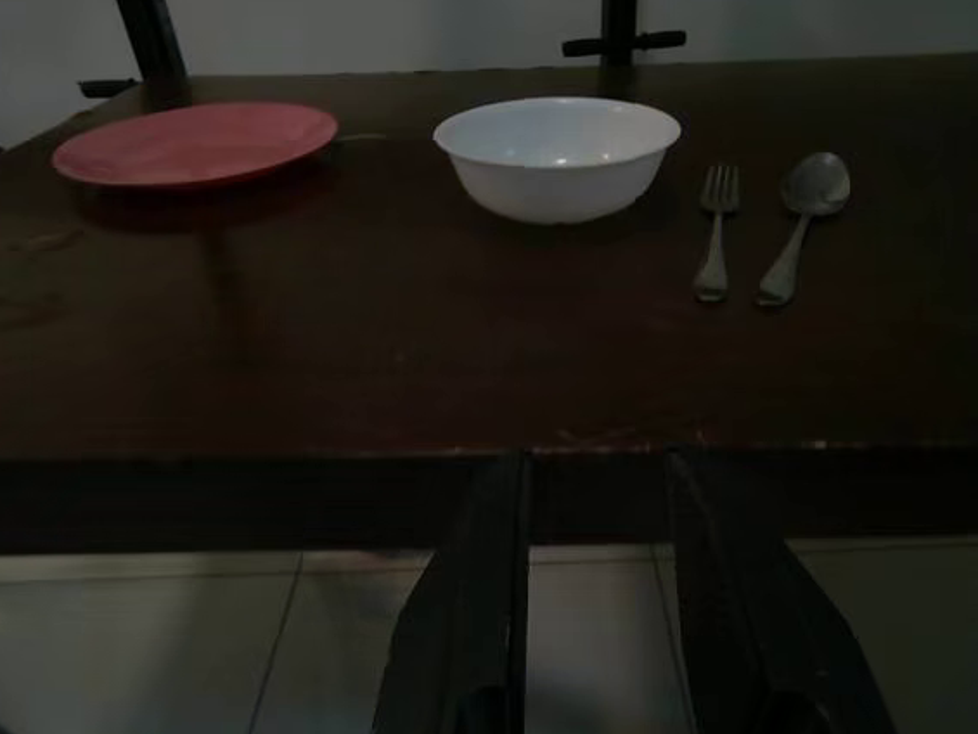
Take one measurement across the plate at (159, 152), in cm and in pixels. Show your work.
True size ≈ 18.5 cm
Edge pixels: (57, 170), (337, 123)
Apparent size = √((337 - 57)² + (170 - 123)²) = 284 px
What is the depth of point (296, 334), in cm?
31.5
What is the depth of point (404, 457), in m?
0.246
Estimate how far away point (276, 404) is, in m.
0.273
